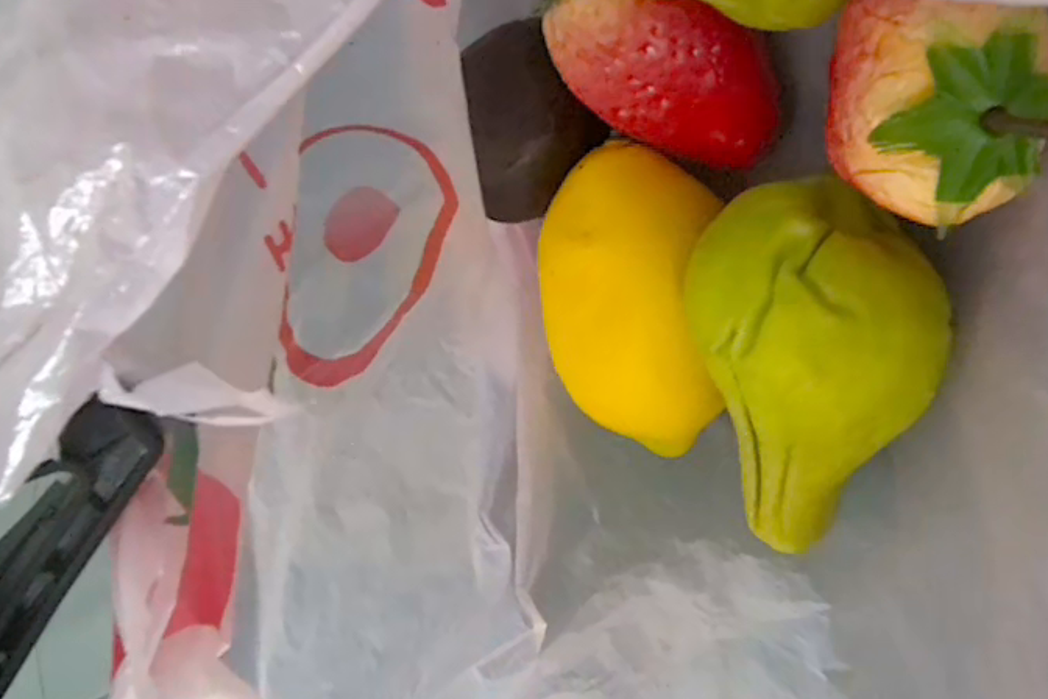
In this photo, which edge of the yellow lemon at (624, 223) faces toward the green fruit at (813, 295): left or right? right
If the image were wrongly displayed as its mirror image, which way would one look from the green fruit at (813, 295) to find the yellow lemon at (624, 223), left or right? right
